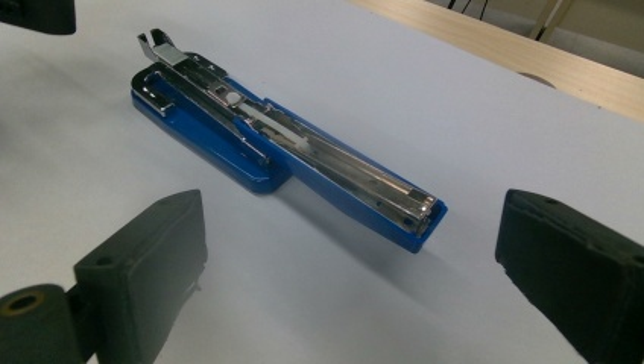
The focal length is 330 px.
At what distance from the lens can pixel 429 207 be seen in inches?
5.26

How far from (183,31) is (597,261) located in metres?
0.32

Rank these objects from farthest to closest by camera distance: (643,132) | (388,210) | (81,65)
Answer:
1. (81,65)
2. (643,132)
3. (388,210)

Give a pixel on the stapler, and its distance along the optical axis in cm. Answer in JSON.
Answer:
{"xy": [281, 149], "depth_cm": 16.4}

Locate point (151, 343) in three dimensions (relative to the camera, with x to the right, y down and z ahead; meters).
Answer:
(-0.033, 0.031, 0.063)

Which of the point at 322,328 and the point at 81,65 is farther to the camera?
the point at 81,65

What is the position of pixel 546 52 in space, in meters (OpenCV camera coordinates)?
(0.214, -0.123, 0.311)

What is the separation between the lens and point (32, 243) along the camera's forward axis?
0.16 m

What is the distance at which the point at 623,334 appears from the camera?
2.40 inches

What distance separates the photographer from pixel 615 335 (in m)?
0.06

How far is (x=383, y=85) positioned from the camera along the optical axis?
244mm

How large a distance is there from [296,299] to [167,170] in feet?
0.36

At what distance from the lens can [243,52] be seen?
267 mm

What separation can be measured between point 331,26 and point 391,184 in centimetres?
20.5

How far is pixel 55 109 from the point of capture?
22.3 cm

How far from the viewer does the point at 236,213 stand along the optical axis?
17.7 centimetres

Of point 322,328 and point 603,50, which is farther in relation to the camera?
point 603,50

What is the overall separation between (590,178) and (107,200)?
10.94 inches
